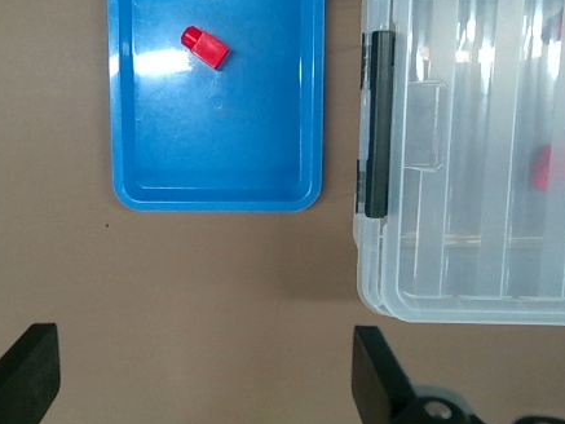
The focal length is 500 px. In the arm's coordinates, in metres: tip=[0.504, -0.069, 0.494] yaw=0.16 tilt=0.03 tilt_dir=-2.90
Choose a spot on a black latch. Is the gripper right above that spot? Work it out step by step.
Black latch: at (375, 122)
Going straight down, the gripper lands at: (239, 178)
Error right in the image ≈ 0.136 m
Error up in the image ≈ 0.072 m
Image right, in the arm's axes = (cos(yaw), sin(yaw)) = (cos(0.16), sin(0.16)) = (0.987, 0.159)
Image up, in the arm's axes = (-sin(yaw), cos(yaw)) = (-0.159, 0.987)
Move = error right · image right + error up · image up = 0.136 · (0.987, 0.159) + 0.072 · (-0.159, 0.987) = (0.123, 0.093) m
Goal = tip + move = (0.504, -0.069) + (0.123, 0.093) = (0.627, 0.024) m
Distance to move = √(0.123² + 0.093²) = 0.154 m
Lined up (within 0.02 m)? 0.154 ≥ 0.02, so no
